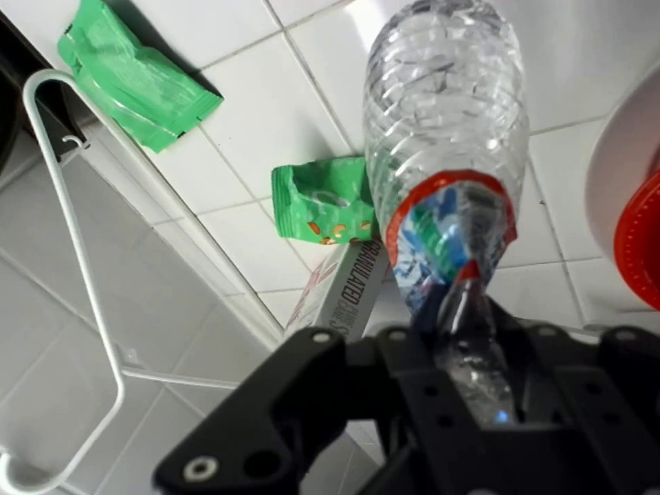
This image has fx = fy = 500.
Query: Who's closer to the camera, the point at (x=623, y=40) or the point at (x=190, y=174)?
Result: Going with the point at (x=623, y=40).
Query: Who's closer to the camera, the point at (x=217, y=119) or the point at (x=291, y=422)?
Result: Going with the point at (x=291, y=422).
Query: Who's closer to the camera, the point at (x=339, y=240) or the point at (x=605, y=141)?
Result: Going with the point at (x=605, y=141).
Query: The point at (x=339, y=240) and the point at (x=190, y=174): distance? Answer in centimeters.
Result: Somewhere around 14.7 cm.
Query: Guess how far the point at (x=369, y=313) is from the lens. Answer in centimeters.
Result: 37.8 cm.
